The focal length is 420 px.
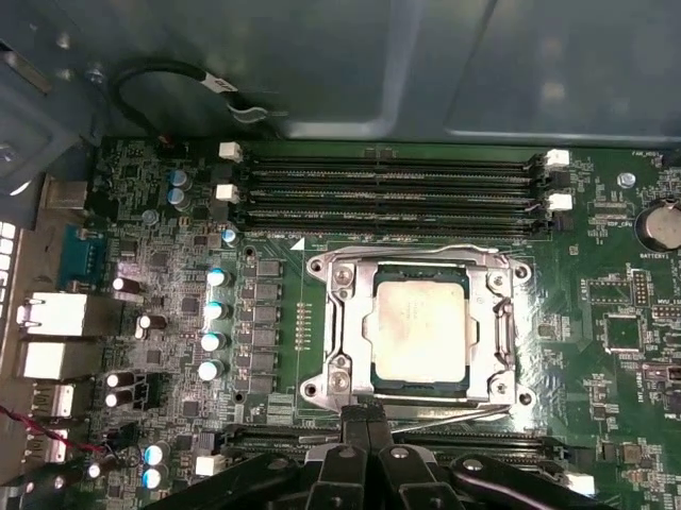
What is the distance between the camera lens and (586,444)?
18.1 cm

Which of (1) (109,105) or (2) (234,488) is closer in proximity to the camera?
(2) (234,488)

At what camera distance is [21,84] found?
13.1 centimetres

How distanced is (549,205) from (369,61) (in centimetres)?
9.9

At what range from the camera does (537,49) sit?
140 millimetres

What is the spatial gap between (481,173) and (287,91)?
97 millimetres

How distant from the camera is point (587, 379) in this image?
185 millimetres

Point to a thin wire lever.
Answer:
(449, 421)

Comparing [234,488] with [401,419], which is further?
[401,419]

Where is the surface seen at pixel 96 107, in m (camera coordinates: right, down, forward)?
(-0.097, -0.061, 0.168)

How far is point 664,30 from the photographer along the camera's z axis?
0.13 meters

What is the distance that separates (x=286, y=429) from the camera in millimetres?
182

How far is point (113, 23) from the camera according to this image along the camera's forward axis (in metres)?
0.14

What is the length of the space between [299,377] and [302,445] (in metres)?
0.03

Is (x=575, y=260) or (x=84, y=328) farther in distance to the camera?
(x=575, y=260)

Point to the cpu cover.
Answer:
(488, 320)

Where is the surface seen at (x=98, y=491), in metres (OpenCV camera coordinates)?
(-0.105, 0.101, 0.182)

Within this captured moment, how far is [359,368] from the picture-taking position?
182 millimetres
